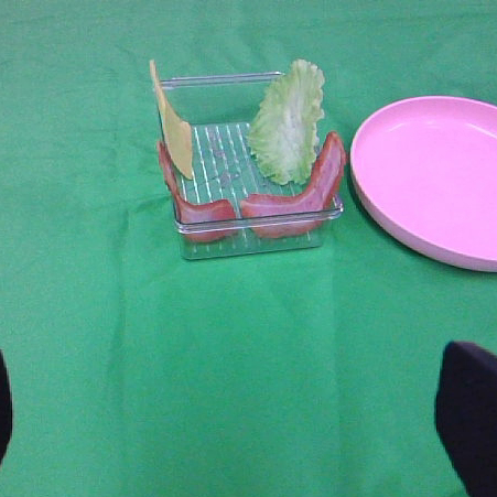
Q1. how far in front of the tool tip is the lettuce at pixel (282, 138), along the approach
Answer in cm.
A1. The lettuce at pixel (282, 138): 39.2 centimetres.

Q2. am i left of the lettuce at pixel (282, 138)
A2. yes

